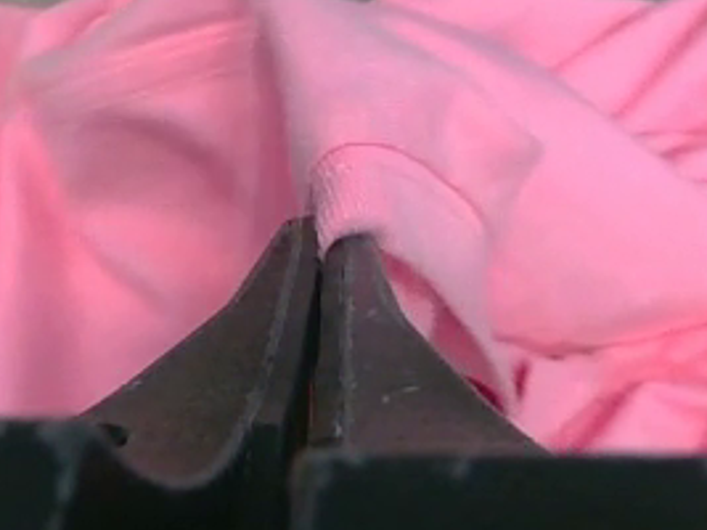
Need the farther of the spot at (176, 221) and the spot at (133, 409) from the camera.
Of the spot at (176, 221) and the spot at (133, 409), the more distant from the viewpoint is the spot at (176, 221).
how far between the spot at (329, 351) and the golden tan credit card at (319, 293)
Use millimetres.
The camera can't see the golden tan credit card from here.
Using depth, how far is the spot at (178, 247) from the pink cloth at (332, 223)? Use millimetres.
The distance of the spot at (178, 247) from the pink cloth at (332, 223) is about 88 mm.
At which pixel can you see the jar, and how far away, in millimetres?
I don't see any jar in this image.
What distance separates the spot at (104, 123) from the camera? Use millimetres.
The distance from the camera to the spot at (104, 123) is 221 mm.
